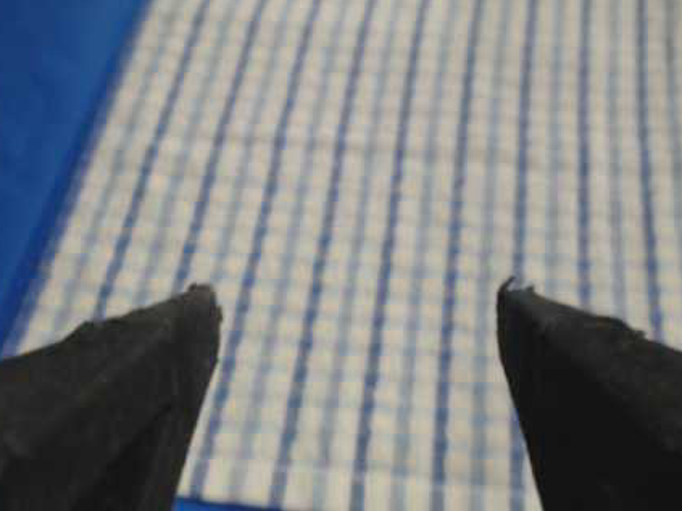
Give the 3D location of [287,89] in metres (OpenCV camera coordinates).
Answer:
(-0.024, -0.076, 0.471)

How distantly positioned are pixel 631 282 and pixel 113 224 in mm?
208

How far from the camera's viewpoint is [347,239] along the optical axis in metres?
0.41

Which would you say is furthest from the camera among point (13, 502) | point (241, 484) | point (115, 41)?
point (115, 41)

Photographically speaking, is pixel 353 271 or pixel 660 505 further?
pixel 353 271

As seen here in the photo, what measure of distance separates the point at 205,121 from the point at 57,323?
12.0 cm

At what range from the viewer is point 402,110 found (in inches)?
18.29

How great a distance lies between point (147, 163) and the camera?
0.44 metres

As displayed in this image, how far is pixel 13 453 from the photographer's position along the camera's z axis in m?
0.09

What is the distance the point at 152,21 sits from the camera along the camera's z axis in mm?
500

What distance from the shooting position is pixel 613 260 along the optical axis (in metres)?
0.41

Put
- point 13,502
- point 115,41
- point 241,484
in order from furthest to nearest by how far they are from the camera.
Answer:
1. point 115,41
2. point 241,484
3. point 13,502

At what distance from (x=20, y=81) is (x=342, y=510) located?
25.3cm

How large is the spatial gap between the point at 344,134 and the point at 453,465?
6.47 inches

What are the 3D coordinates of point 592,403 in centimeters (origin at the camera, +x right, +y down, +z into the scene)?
(2.8, 1.7, 11.6)

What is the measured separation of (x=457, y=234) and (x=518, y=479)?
0.11 m

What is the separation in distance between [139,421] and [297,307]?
0.27 metres

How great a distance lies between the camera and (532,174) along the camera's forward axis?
440 mm

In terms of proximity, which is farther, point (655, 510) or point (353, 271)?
point (353, 271)

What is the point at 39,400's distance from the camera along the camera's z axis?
4.22 inches

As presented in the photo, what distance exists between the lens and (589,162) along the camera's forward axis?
44.6 centimetres

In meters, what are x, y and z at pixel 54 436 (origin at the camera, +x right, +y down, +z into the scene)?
(-0.028, 0.018, 0.100)

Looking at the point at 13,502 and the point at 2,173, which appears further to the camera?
the point at 2,173
